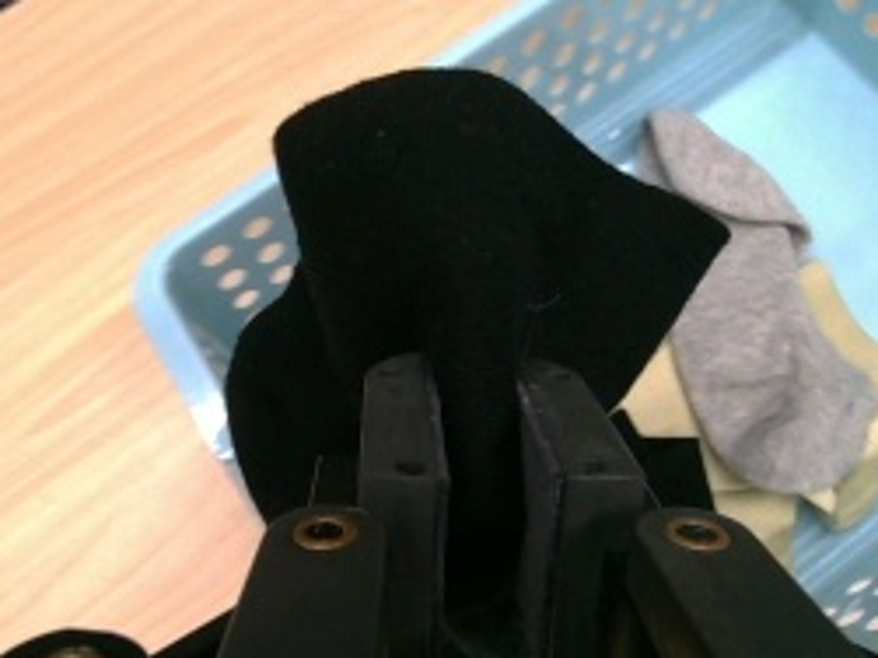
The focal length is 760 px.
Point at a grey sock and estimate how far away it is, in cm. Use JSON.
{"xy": [785, 400], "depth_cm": 25.6}
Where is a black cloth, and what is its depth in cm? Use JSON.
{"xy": [459, 281], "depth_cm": 11.1}
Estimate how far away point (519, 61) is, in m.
0.25
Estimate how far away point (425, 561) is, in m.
0.08
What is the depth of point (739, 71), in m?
0.31
